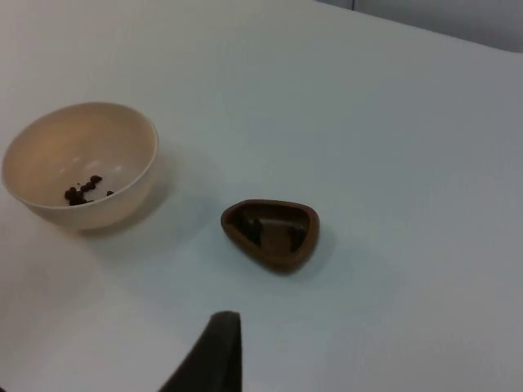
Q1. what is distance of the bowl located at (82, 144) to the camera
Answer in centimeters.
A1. 53.4cm

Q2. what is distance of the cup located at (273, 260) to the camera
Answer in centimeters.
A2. 43.9cm

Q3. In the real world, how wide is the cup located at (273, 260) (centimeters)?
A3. 8.9cm

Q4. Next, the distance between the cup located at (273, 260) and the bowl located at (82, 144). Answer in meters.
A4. 0.250m

